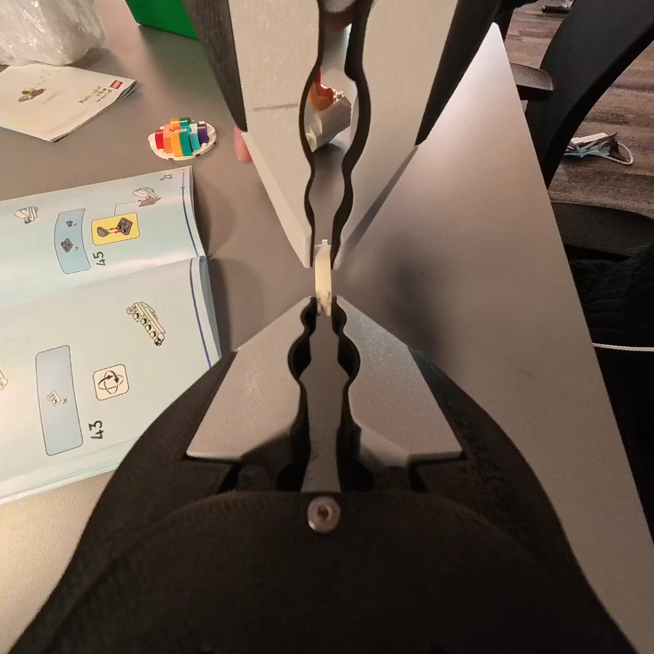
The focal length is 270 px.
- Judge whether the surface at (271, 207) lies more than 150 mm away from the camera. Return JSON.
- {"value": true}
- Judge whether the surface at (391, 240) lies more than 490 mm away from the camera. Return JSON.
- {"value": false}
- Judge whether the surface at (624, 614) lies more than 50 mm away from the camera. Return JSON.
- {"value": true}
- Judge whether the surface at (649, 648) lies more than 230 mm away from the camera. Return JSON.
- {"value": false}
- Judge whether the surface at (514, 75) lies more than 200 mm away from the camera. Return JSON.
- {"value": true}
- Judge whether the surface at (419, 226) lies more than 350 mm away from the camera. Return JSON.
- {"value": false}
